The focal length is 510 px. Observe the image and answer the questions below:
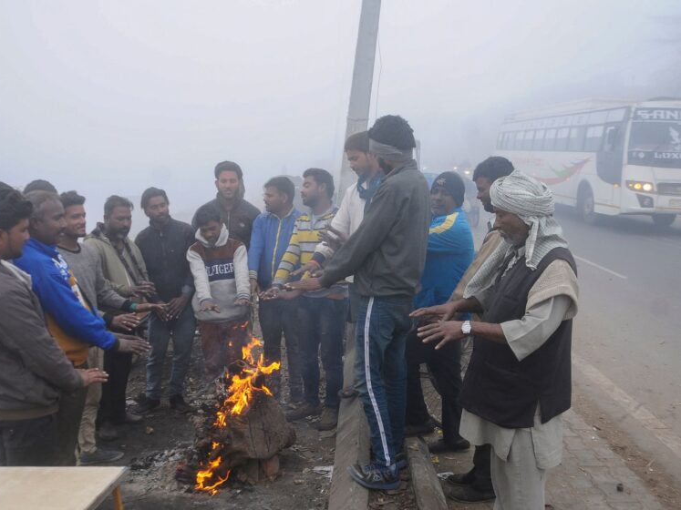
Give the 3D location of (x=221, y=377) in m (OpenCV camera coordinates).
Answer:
(-0.98, 1.01, 4.18)

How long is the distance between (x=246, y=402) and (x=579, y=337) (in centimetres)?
510

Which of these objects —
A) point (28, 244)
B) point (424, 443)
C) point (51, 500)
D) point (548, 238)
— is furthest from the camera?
point (424, 443)

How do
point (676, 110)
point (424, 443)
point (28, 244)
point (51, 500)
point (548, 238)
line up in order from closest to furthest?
point (51, 500)
point (548, 238)
point (28, 244)
point (424, 443)
point (676, 110)

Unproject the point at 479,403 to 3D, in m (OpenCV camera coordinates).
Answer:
(0.73, 0.78, 2.68)

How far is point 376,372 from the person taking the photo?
3265 millimetres

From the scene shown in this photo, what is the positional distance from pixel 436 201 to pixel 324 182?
113cm

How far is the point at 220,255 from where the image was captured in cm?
486

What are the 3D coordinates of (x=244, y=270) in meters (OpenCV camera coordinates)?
(-0.93, 0.15, 4.92)

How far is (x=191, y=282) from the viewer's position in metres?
4.99

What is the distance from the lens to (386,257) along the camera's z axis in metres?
3.24

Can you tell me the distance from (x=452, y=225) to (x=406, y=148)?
923mm

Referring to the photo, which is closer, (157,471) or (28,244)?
(28,244)

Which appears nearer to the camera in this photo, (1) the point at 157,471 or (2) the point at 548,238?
(2) the point at 548,238

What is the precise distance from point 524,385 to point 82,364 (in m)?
2.88

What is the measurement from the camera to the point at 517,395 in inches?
99.8

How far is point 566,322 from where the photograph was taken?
8.17 ft

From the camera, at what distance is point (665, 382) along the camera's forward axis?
568cm

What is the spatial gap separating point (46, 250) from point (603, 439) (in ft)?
15.0

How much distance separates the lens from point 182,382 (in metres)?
5.05

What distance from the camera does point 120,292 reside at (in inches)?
178

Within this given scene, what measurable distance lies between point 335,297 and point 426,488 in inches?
74.8
